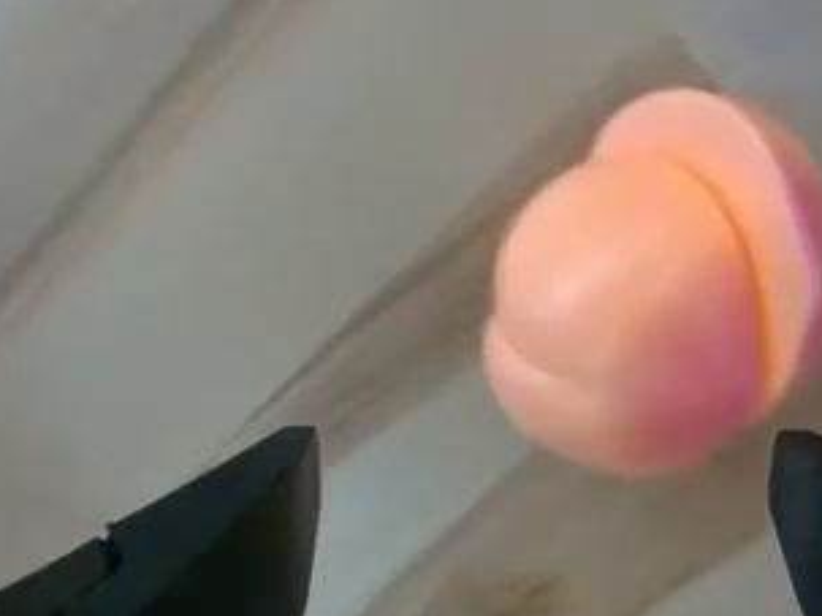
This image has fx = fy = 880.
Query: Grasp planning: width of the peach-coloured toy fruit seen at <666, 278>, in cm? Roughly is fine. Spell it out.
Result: Six centimetres.
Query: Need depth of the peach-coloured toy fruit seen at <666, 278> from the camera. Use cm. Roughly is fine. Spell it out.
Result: Thirteen centimetres.
